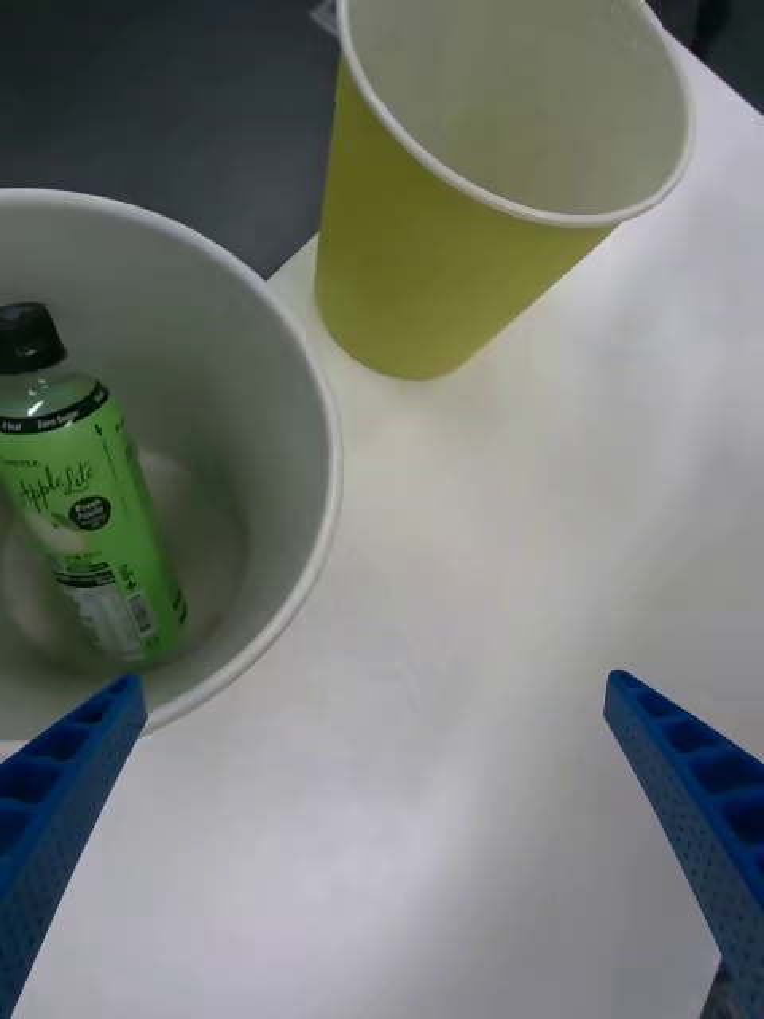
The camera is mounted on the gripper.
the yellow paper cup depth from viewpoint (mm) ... 481
